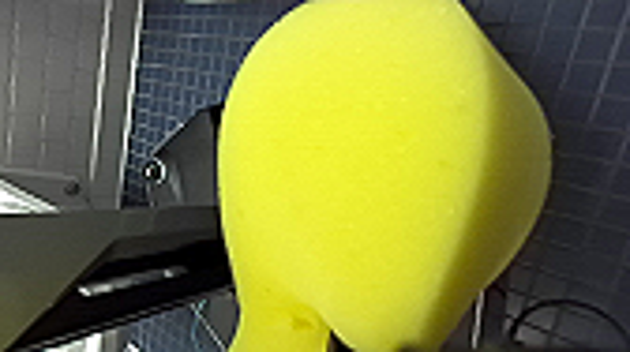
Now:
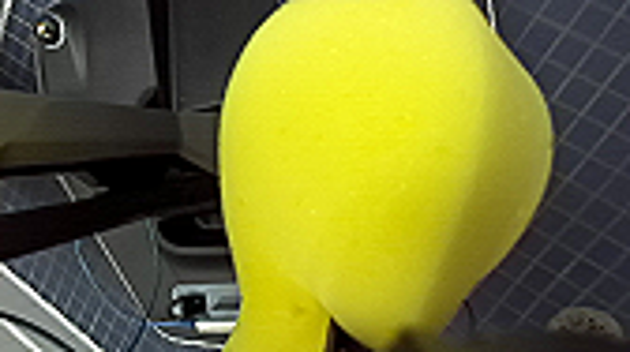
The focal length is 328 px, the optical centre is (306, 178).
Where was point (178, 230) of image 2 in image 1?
hidden
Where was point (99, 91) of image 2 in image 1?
[192, 206]
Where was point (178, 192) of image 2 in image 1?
hidden
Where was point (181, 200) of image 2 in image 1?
hidden
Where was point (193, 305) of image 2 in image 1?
out of view
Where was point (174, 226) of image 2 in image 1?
hidden
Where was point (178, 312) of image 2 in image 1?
out of view
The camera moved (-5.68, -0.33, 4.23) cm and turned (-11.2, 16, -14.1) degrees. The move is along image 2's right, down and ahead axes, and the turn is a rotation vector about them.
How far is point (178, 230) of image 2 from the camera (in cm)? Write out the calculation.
Same point in image 1: hidden, so can't triangulate
Depth ~ 45.0 cm
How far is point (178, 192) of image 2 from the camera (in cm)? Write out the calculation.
Same point in image 1: hidden, so can't triangulate
Depth ~ 24.6 cm
